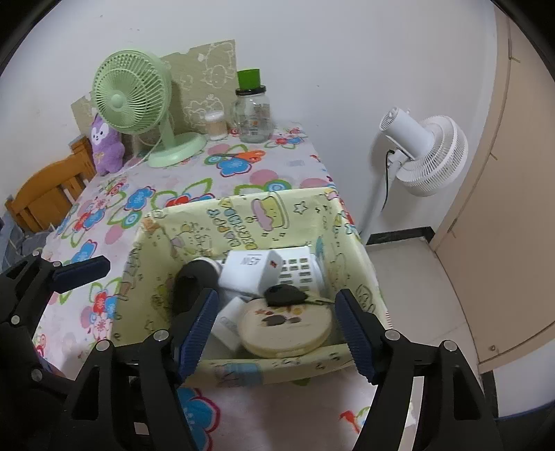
Question: Once the picture is given a quarter turn to the right, is the green fan positioned higher or lower than the white charger block at pixel (x=249, y=271)?
Answer: higher

Question: If the camera had to face away from the green fan, which way would it rotate, left or right?
Answer: right

